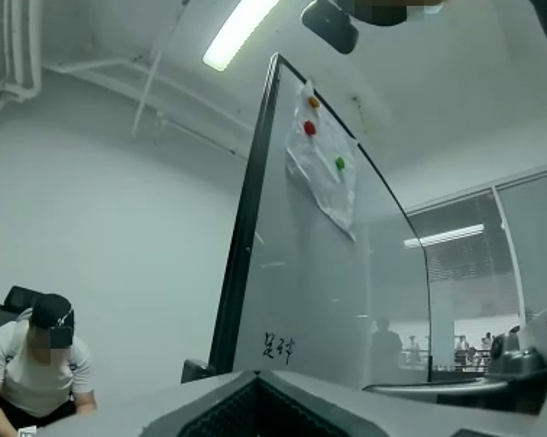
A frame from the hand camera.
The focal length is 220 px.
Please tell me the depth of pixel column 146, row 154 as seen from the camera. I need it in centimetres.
219.4 centimetres

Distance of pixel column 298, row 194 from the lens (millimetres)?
307 millimetres

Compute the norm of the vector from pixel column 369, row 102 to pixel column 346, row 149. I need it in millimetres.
2298 millimetres

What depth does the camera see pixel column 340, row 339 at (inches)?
11.3 inches

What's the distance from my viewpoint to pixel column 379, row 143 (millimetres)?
2520 millimetres

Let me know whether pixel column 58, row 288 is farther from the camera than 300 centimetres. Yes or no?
no

